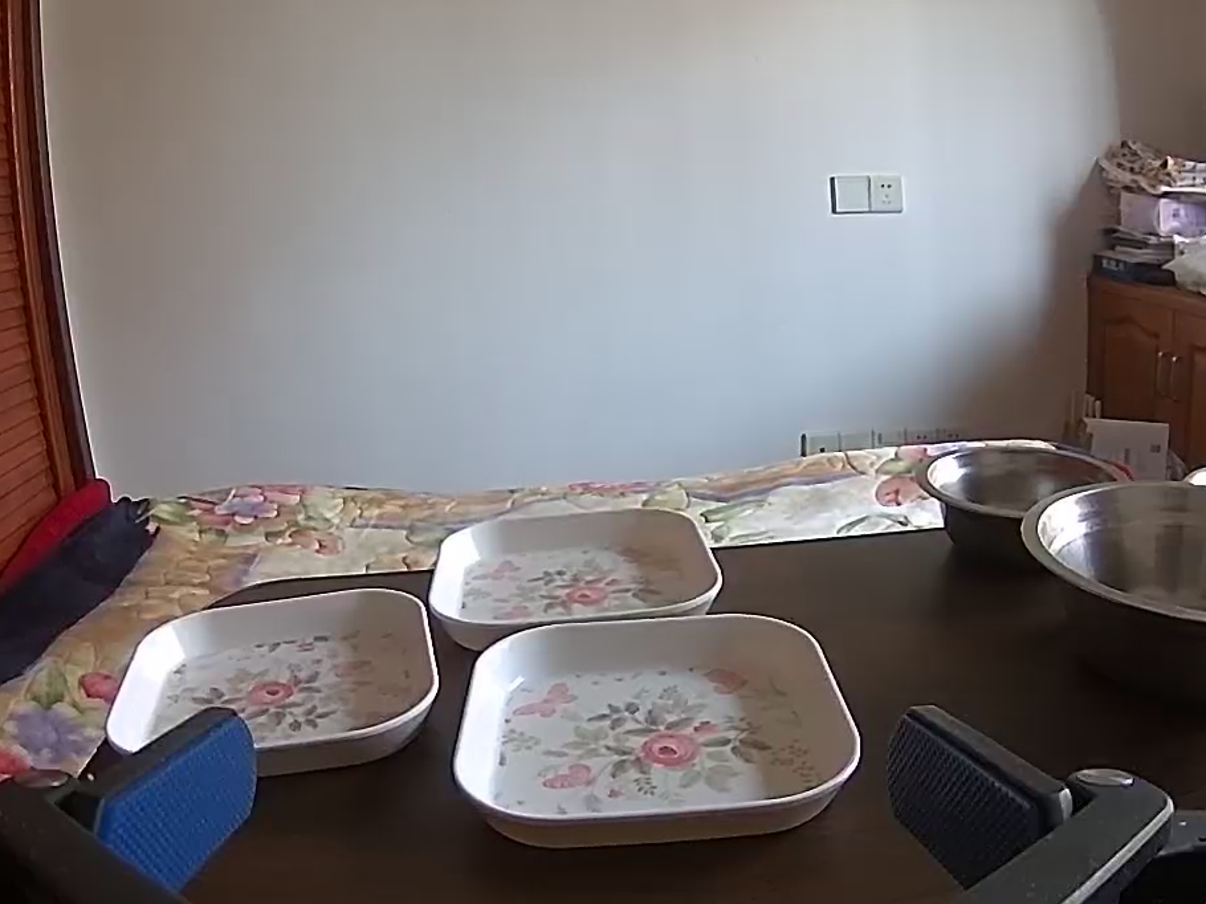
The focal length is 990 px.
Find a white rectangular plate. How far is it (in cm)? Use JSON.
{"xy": [683, 727], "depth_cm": 39.3}
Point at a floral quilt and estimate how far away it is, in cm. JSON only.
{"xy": [240, 534], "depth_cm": 132.3}
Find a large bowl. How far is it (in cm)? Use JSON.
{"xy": [1205, 619], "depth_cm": 32.2}
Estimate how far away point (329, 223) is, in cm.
210.6
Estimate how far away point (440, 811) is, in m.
0.350
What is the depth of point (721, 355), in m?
2.206
